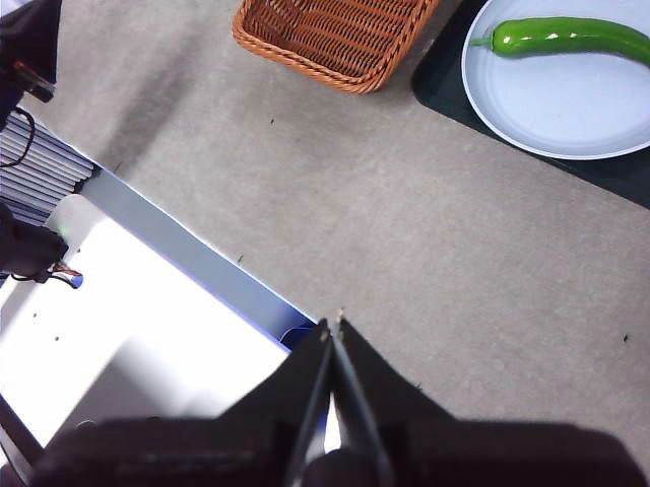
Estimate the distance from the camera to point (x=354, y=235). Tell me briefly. Depth: 44.4 cm.
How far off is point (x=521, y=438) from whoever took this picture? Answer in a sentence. I'd say 5.5 cm.
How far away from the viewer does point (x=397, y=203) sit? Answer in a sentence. It's roughly 43.7 cm from the lens.
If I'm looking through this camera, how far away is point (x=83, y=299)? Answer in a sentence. Point (x=83, y=299) sits about 53.8 cm away.
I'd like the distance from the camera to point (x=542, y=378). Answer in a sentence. That's 35.7 cm.
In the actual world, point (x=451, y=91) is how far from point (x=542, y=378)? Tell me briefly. Around 27.2 cm, point to point.
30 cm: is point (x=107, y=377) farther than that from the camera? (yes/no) Yes
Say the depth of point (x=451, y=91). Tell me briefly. Depth: 44.6 cm.
